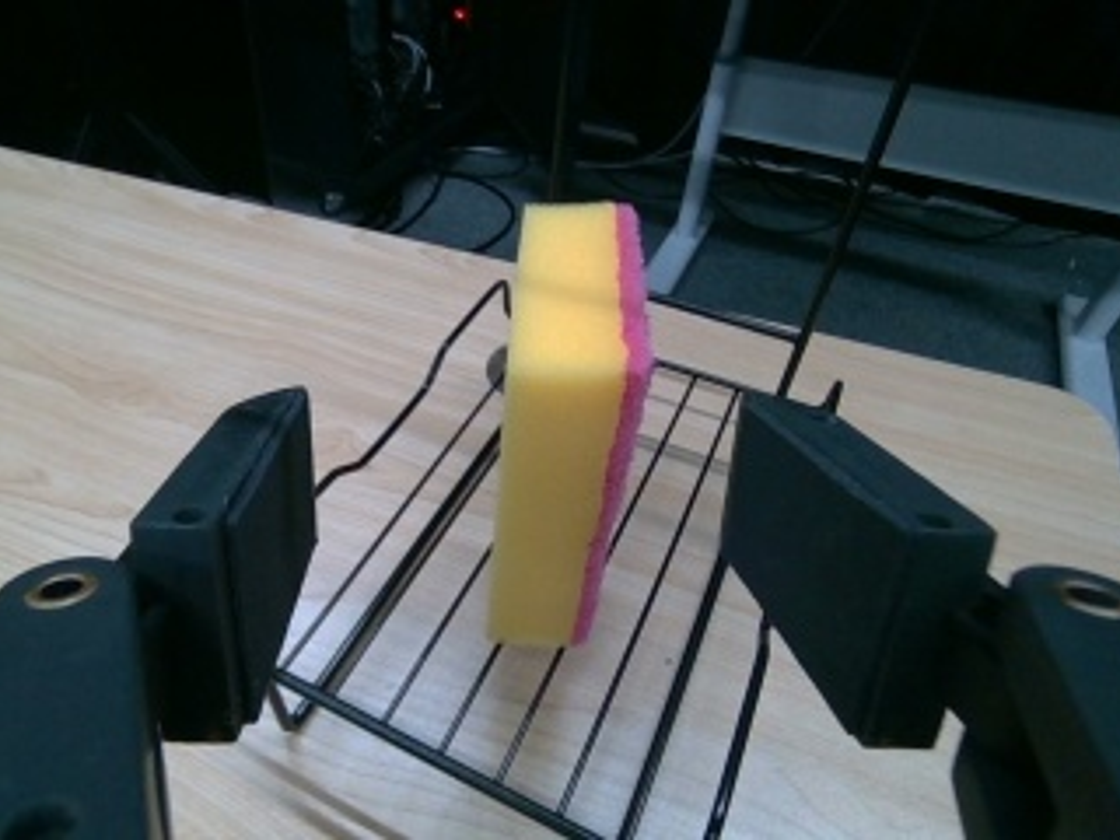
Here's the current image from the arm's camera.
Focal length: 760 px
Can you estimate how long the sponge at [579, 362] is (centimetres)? I'd say 12.5 cm.
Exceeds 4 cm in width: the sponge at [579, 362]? no
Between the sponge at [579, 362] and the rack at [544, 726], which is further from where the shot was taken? The rack is the farther one.
